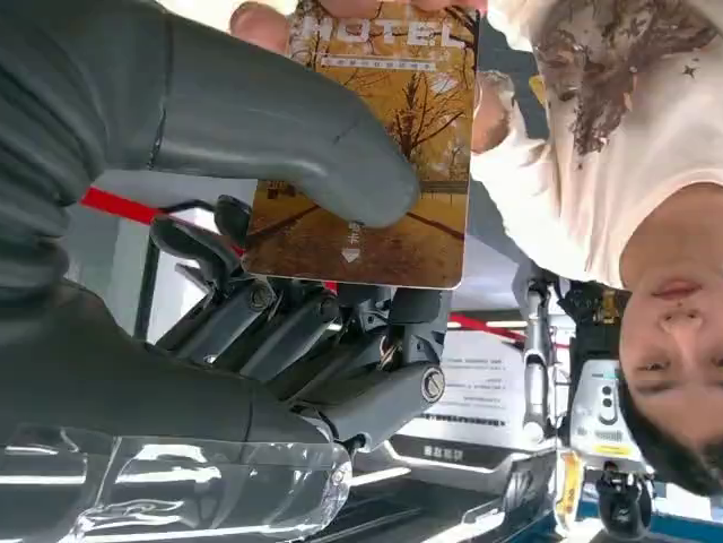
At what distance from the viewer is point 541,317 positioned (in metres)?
1.901

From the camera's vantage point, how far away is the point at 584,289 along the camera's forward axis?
5.994ft

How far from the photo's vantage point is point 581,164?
679 millimetres

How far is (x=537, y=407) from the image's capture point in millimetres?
1863

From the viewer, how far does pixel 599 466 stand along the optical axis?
1718mm

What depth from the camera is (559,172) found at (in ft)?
2.292

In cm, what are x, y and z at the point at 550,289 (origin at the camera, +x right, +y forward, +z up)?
(77.1, 192.7, -7.1)

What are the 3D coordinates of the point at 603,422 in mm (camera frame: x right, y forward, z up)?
(870, 1675, -542)

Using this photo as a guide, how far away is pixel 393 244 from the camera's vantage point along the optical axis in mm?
123

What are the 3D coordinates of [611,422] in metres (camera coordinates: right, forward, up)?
(0.891, 1.657, -0.537)

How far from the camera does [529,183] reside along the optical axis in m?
0.681

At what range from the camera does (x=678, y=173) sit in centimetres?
60.9
